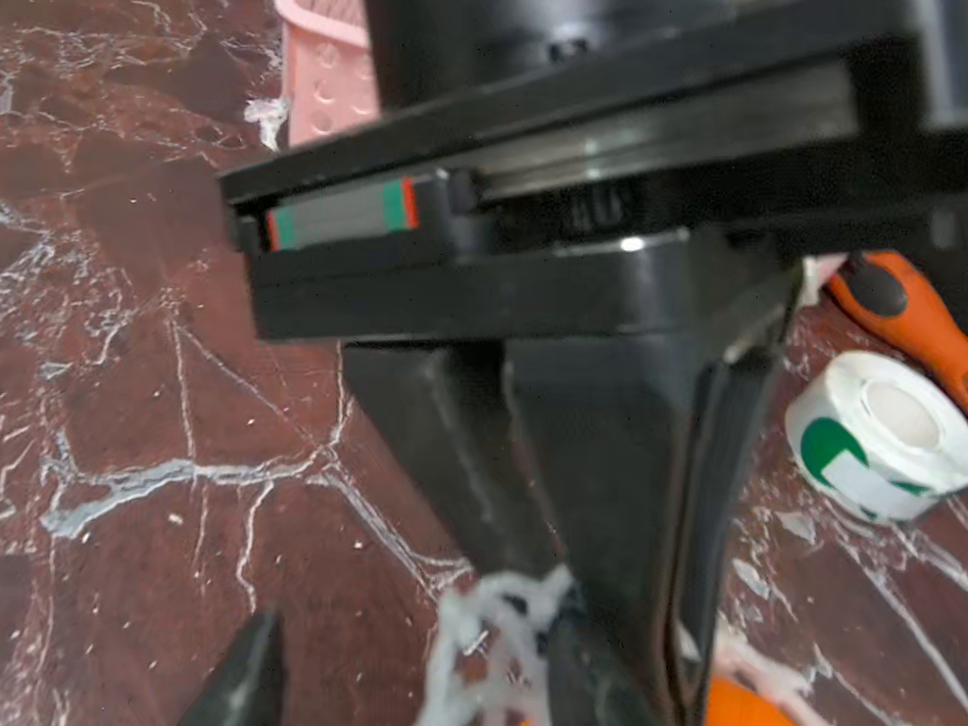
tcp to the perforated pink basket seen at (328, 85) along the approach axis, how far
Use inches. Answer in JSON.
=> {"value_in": 7.8}
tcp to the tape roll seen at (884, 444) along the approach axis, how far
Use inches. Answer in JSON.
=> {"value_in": 4.6}
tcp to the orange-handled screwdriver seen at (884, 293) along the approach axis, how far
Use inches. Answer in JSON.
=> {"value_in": 7.8}
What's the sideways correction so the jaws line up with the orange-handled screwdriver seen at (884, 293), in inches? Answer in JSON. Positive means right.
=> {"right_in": 8.2}
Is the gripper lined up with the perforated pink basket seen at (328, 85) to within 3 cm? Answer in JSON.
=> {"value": false}
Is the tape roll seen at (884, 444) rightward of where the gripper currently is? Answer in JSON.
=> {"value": true}
